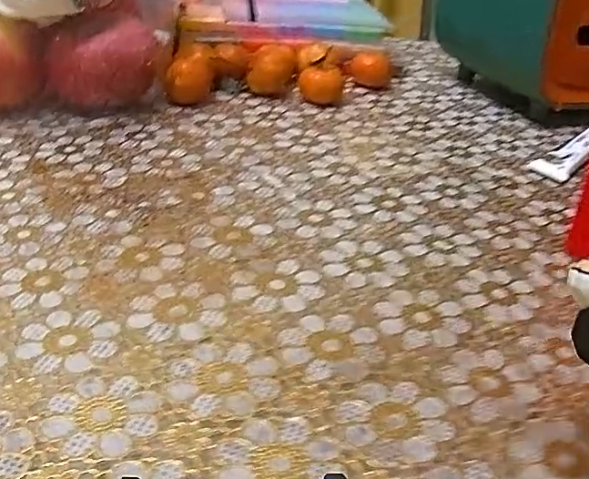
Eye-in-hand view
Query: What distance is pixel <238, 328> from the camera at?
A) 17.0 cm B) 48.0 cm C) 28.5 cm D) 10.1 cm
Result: C)
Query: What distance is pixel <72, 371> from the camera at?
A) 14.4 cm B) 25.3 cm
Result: B)
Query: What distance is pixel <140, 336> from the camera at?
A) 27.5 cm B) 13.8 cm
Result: A)
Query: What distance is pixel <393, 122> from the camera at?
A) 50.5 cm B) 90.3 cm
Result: A)
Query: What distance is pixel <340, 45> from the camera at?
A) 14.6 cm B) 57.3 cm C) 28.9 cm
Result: B)
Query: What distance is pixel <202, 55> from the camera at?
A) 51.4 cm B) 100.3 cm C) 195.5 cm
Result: A)
